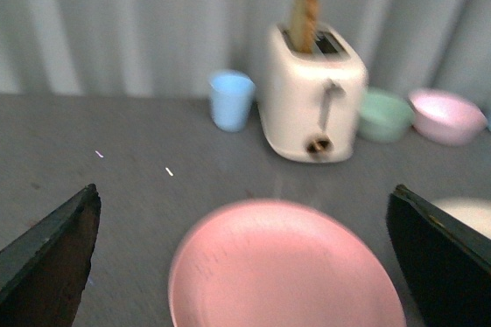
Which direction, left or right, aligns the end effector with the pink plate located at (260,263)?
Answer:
Right
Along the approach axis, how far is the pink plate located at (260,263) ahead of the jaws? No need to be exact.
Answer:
19 cm
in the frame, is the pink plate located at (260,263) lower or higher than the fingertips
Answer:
Lower
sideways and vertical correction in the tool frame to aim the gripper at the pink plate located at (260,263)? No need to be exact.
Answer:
Right 5 cm, down 27 cm
